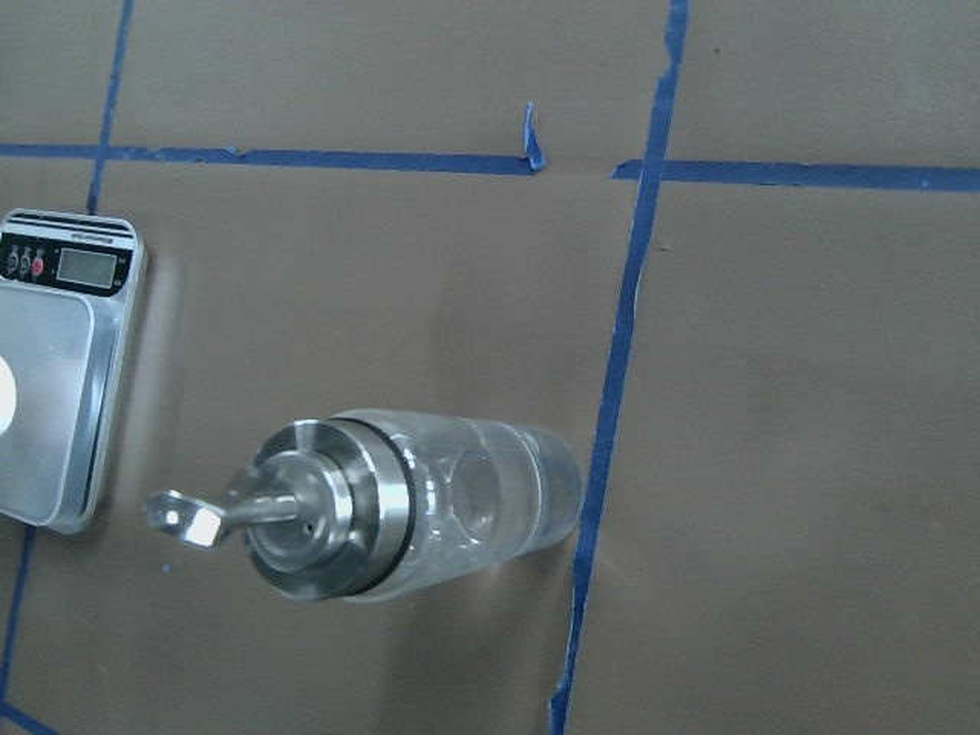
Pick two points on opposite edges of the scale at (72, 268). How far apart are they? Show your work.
Real size ≈ 21.0 cm
Opposite edges: (72, 215), (72, 532)
Apparent size = 532 − 215 = 317 px
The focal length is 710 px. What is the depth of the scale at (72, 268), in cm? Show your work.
Distance = focal length × real size / apparent size = 710 × 21.0 / 317 = 47.0 cm
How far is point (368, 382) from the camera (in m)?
0.39
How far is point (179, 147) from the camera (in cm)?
47.0
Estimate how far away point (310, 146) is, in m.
0.43
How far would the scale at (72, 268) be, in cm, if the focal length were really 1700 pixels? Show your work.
Distance = focal length × real size / apparent size = 1700 × 21.0 / 317 = 112.6 cm
